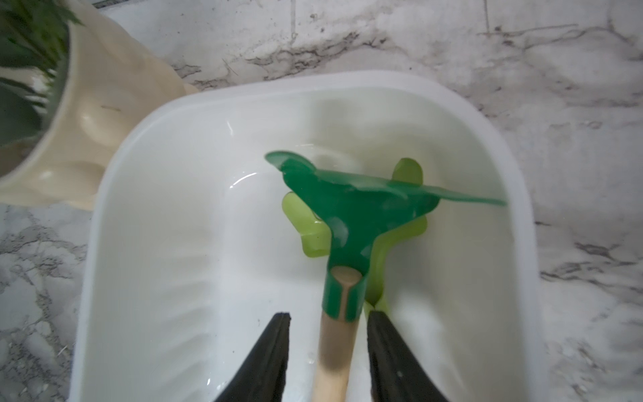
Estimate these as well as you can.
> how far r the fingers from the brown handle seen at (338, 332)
roughly 0.007 m
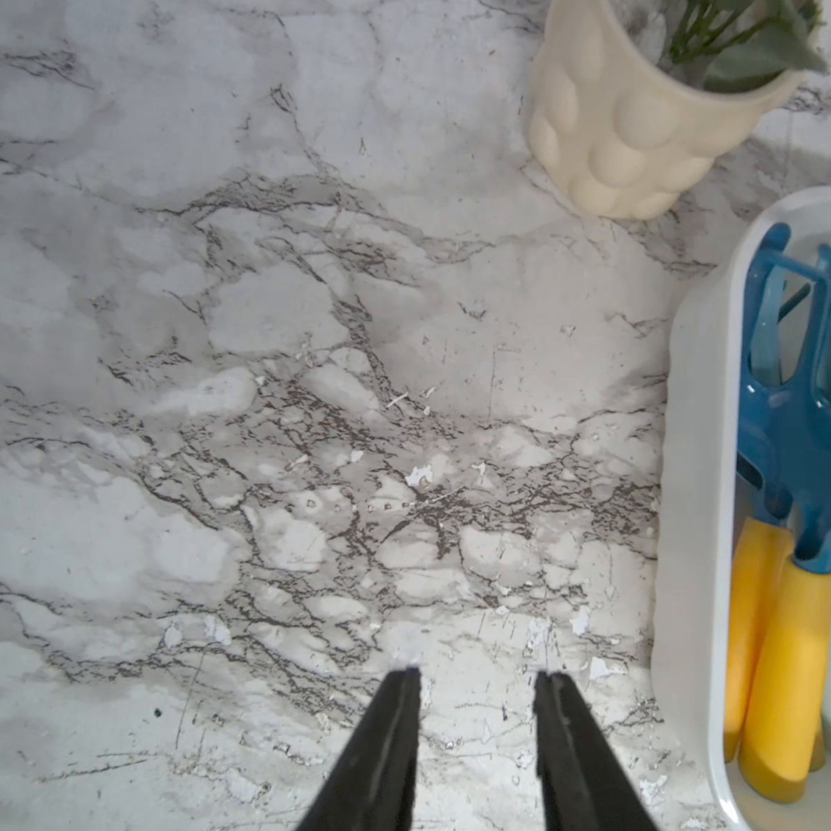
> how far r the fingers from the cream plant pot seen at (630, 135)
roughly 0.186 m
